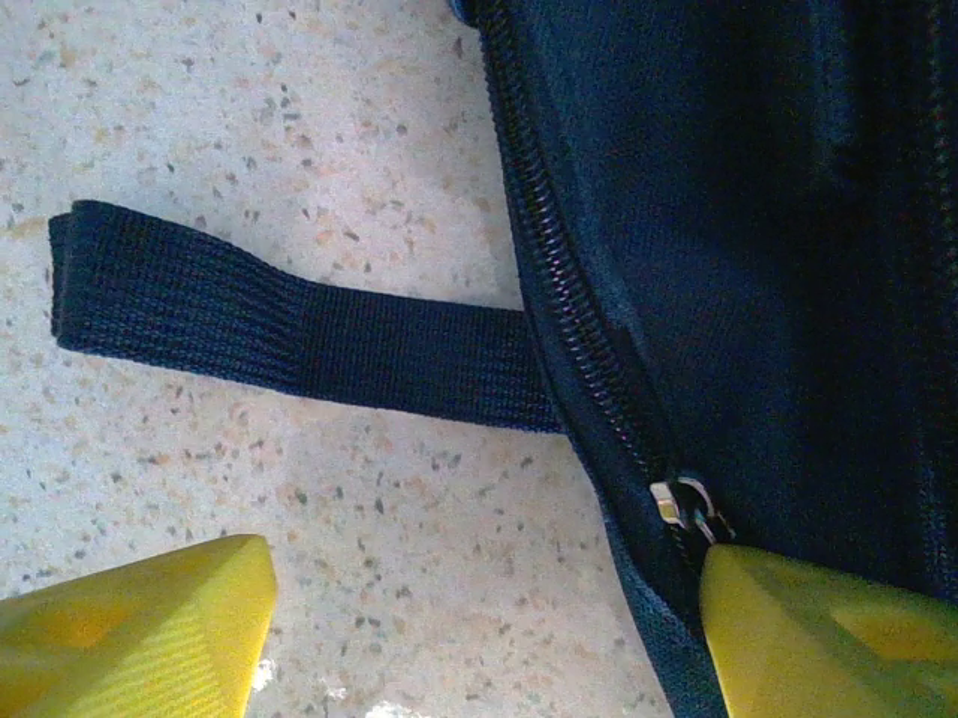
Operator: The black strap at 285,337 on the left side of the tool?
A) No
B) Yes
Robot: B) Yes
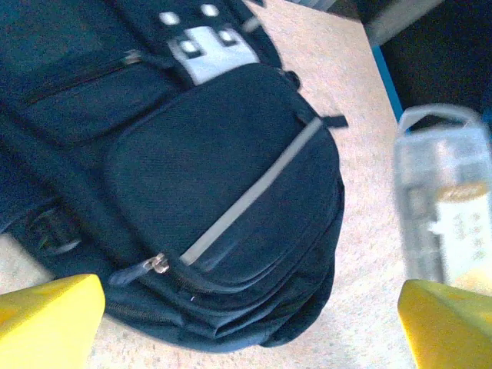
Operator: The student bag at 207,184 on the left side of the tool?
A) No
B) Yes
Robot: B) Yes
